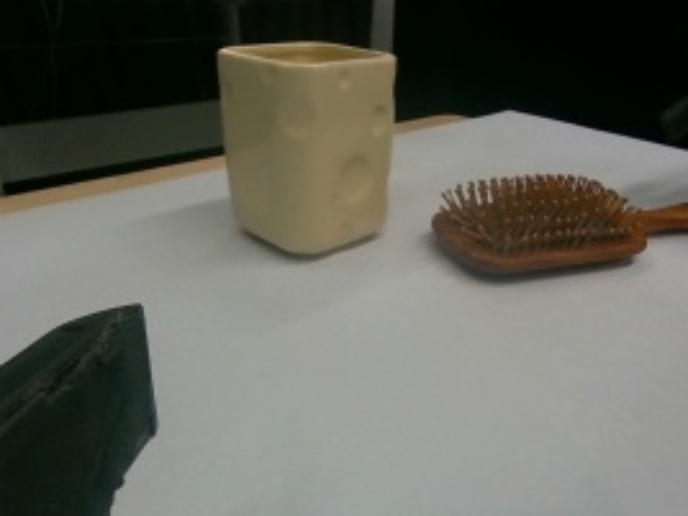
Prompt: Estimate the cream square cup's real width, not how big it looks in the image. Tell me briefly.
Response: 0.100 metres

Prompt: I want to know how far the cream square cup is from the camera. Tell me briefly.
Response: Depth: 0.283 metres.

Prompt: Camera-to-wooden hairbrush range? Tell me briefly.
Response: Maybe 0.333 metres.

